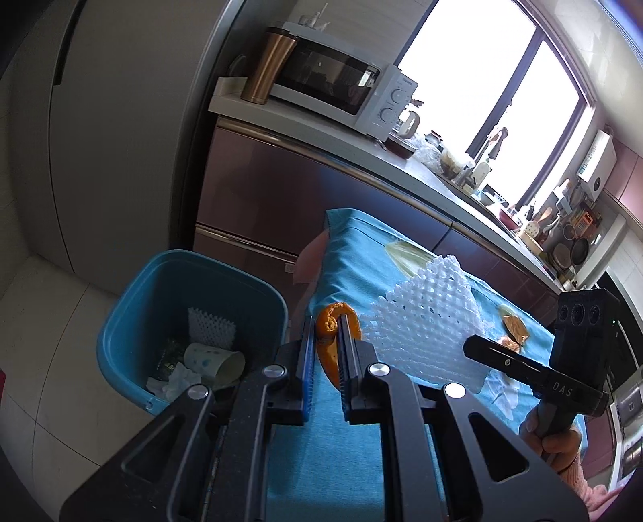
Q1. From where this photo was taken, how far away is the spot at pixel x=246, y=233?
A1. 67.8 cm

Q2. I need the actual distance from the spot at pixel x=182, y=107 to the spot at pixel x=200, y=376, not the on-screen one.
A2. 48.0 cm

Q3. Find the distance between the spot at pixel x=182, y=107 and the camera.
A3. 35.5 cm

